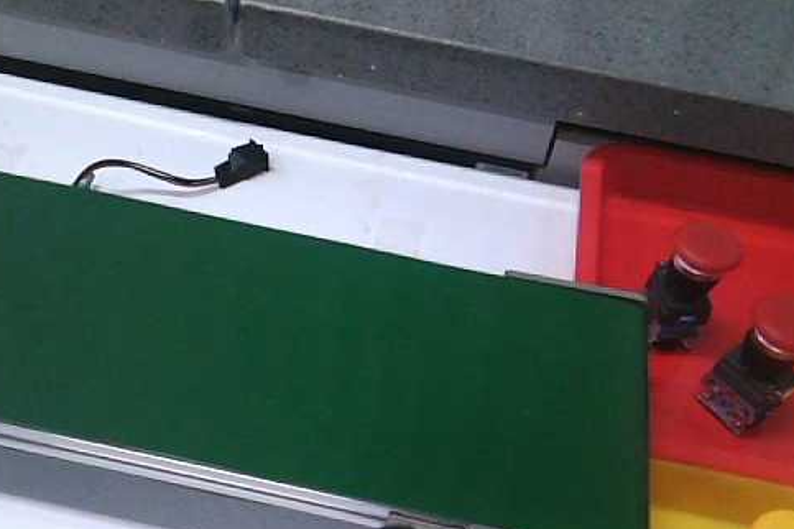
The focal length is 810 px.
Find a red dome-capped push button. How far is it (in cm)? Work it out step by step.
Pixel: (709, 248)
Endpoints: (674, 248), (743, 248)
Apparent span = 743 − 674 = 69 px
Real span ≈ 3.7 cm
Distance = focal length × real span / apparent span = 810 × 3.7 / 69 = 43.4 cm
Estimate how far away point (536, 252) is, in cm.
53.6
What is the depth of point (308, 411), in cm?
36.6
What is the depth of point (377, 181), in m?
0.57
